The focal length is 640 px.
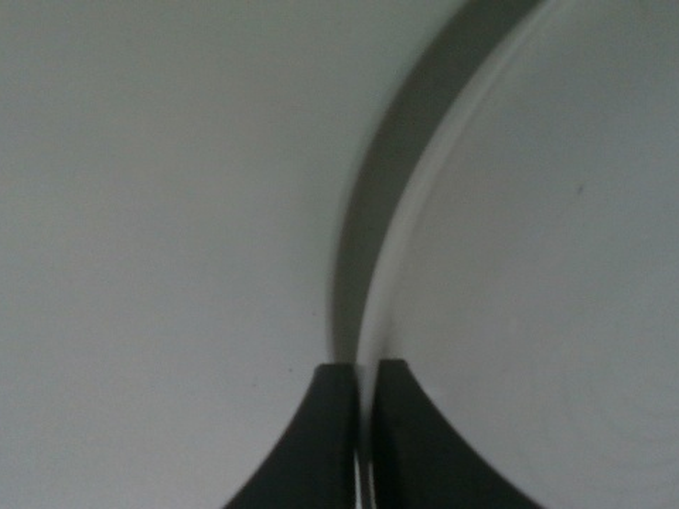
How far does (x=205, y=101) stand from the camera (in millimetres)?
168

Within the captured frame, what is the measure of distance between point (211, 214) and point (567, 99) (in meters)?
0.095

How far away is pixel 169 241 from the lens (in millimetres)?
177

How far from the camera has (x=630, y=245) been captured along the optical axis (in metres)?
0.155

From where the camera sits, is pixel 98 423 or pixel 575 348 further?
pixel 98 423

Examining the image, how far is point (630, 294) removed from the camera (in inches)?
6.29

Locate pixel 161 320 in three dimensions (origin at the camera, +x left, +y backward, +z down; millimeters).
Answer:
(51, -183, 19)

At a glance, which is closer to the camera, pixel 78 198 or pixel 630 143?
pixel 630 143

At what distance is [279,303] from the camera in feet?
0.605

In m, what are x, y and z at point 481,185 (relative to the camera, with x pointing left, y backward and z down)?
(-0.031, -0.142, -0.015)

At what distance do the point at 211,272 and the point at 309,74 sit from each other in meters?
0.061

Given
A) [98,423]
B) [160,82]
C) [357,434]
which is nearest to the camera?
[357,434]

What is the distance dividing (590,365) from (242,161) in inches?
4.13

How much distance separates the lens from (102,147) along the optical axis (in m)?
0.169

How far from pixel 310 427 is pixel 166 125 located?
0.102m

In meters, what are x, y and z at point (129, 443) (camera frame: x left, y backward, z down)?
(0.063, -0.192, 0.057)

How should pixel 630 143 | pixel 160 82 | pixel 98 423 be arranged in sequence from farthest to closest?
1. pixel 98 423
2. pixel 160 82
3. pixel 630 143

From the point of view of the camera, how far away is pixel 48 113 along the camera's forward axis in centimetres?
16.6

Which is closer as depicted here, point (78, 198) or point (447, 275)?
point (447, 275)

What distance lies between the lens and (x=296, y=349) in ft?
0.620

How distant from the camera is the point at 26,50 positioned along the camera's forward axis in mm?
161

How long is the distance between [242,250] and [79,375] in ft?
0.196
